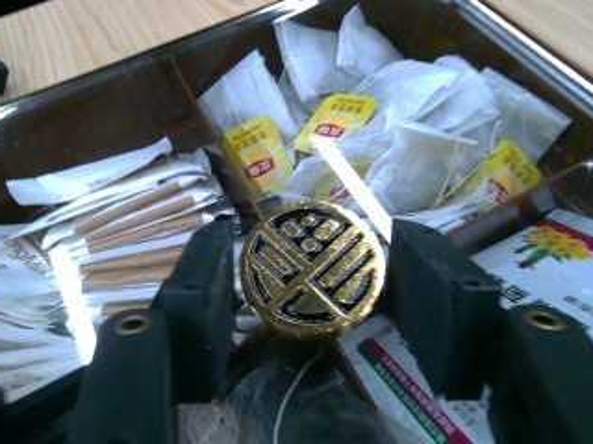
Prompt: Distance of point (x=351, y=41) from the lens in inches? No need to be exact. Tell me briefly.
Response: Along the camera's viewing axis, point (x=351, y=41) is 7 in out.

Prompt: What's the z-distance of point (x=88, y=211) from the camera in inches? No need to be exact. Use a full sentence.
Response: Seen from the camera, point (x=88, y=211) lies at a depth of 6 in.

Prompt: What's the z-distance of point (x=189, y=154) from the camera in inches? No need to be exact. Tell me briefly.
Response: The photo places point (x=189, y=154) at a depth of 7 in.

